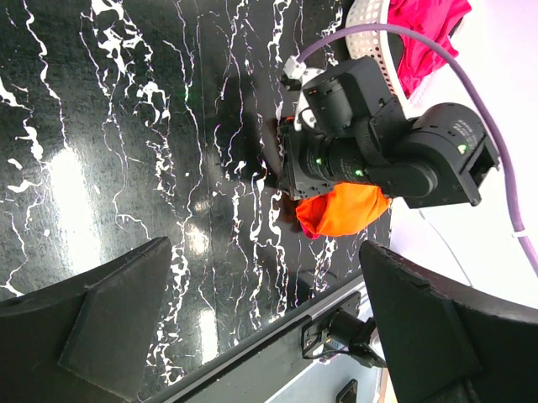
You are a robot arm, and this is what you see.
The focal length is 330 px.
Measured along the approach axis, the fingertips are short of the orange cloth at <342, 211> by 9.0 in.
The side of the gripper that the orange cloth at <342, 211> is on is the right.
